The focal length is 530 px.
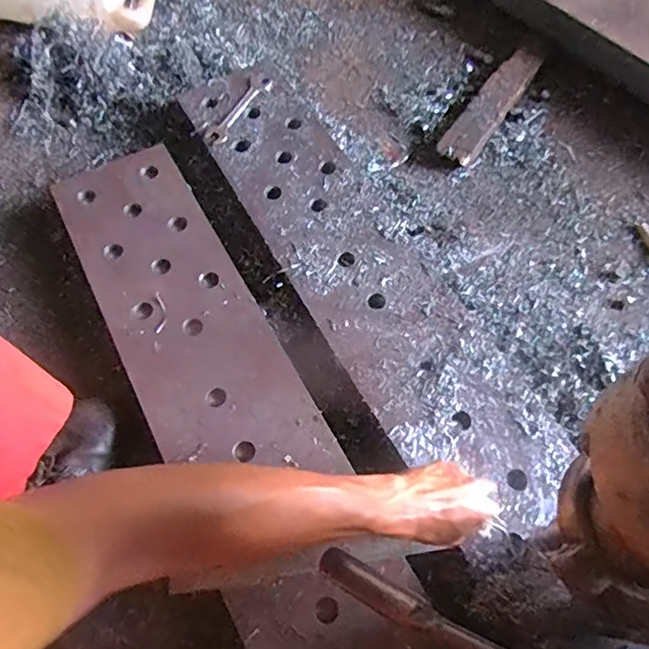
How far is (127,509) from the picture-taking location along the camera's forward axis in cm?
29.8

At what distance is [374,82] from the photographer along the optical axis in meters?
1.056

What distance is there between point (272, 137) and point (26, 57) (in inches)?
19.17

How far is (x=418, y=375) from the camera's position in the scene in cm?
70.8

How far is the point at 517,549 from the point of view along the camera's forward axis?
61.8 centimetres

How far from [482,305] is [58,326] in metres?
0.672

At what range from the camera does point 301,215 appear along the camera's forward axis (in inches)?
31.81

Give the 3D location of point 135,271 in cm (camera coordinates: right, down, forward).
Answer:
(-26.9, -7.5, 75.9)

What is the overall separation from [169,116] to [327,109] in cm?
29.1

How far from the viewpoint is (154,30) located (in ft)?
3.428

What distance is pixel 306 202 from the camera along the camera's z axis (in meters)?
0.818

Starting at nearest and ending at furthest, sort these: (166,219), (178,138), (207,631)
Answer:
1. (207,631)
2. (166,219)
3. (178,138)

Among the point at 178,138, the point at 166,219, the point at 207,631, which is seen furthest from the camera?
the point at 178,138

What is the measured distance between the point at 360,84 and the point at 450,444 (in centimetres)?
73.6

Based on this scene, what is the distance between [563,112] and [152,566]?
107.2cm

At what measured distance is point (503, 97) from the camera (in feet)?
3.287

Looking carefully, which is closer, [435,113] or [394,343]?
[394,343]

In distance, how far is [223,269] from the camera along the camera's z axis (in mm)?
758

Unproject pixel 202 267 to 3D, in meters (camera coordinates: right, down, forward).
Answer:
(-0.174, -0.081, 0.760)

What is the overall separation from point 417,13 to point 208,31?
44.0 cm

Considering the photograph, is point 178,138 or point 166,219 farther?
point 178,138

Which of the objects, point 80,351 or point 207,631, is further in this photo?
point 80,351

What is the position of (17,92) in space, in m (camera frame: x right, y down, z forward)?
(-0.558, -0.422, 0.972)
